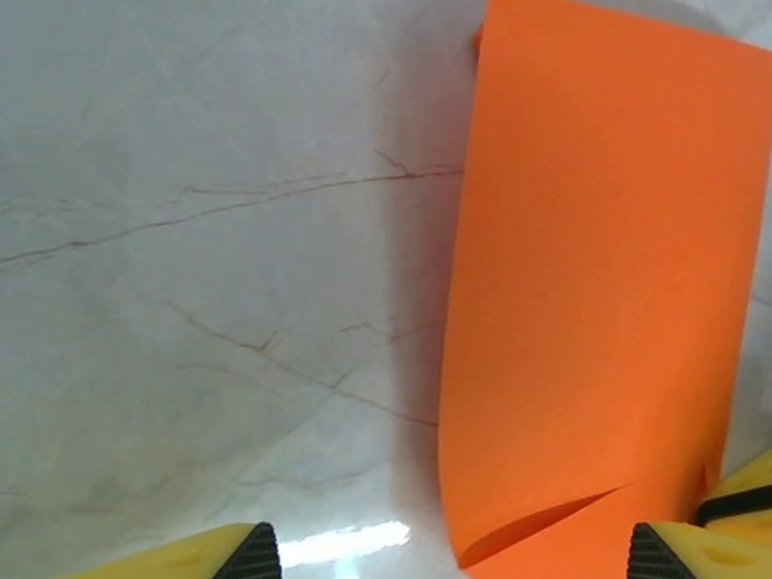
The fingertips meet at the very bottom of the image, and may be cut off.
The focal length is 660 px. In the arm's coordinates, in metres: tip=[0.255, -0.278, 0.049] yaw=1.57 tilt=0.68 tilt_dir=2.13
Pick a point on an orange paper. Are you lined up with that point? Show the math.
Orange paper: at (618, 153)
Going straight down, the gripper lands at: (351, 487)
Offset right in the image ≈ 0.058 m
Offset up in the image ≈ 0.062 m
Image right, in the arm's axes = (cos(yaw), sin(yaw)) = (cos(1.57), sin(1.57)) = (0.001, 1.000)
Image up, in the arm's axes = (-sin(yaw), cos(yaw)) = (-1.000, 0.001)
Move = offset right × image right + offset up × image up = 0.058 × (0.001, 1.000) + 0.062 × (-1.000, 0.001) = (-0.062, 0.058) m
New position = tip + move = (0.255, -0.278) + (-0.062, 0.058) = (0.193, -0.220) m
Length of the move = √((-0.062)² + 0.058²) = 0.085 m
Lined up (within 0.02 m)? 0.085 ≥ 0.02, so no
